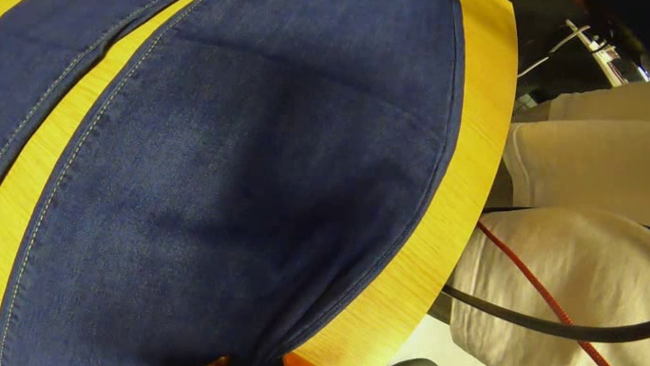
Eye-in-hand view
Question: Between the point at <250, 286> and the jeans at <210, 172>, how far is it in centimeters?
Answer: 5.6 centimeters

Question: What's the range from the camera to the jeans at <210, 172> in centimeters?
Answer: 11.9 centimeters

Question: For this photo, is the point at <250, 286> or the point at <283, 139> closer to the camera?
Answer: the point at <250, 286>

Question: distance from camera to the point at <115, 326> in centimeters?
Answer: 8.9 centimeters

Question: Find which of the point at <452, 224> and the point at <136, 279> lies farther from the camera.
Answer: the point at <452, 224>

